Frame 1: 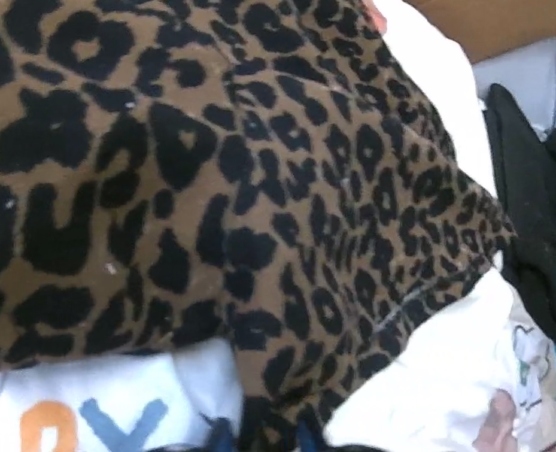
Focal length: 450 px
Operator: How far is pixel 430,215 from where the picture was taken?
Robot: Around 11.7 in.
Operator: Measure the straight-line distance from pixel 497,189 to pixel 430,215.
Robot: Around 9.1 in.
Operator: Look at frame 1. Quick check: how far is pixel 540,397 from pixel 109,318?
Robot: Around 20.4 in.
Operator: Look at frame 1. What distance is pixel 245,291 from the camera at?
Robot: Around 6.3 in.
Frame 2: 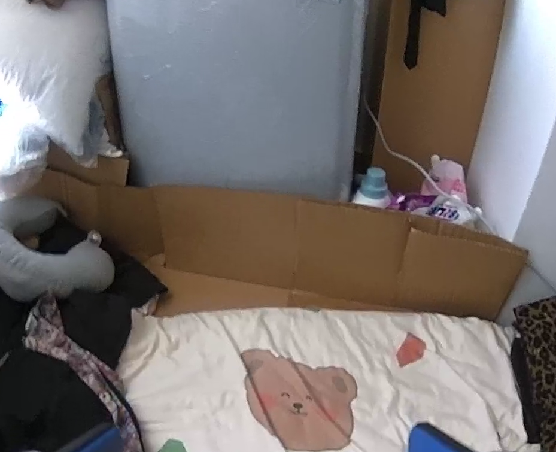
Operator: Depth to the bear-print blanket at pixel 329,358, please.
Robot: Around 30.5 in.
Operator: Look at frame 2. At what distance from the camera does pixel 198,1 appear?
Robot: Around 26.4 in.
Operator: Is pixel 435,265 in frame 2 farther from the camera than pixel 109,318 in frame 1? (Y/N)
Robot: Y.
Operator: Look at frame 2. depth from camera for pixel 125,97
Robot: Around 31.3 in.
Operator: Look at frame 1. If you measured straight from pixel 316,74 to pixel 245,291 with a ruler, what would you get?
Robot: Around 5.8 in.
